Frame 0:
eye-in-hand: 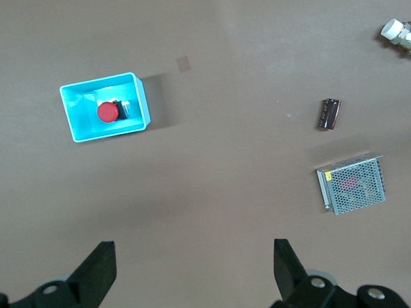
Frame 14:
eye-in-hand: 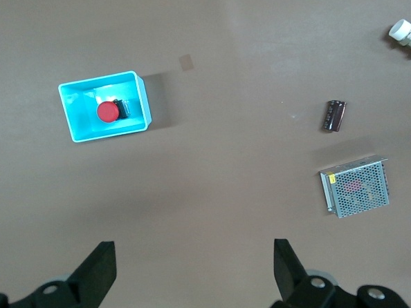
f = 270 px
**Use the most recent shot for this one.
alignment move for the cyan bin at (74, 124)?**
Left by 9.9 inches, then up by 2.8 inches

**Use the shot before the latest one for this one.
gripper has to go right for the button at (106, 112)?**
No

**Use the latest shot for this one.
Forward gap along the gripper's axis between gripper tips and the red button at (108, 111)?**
Roughly 12.7 inches

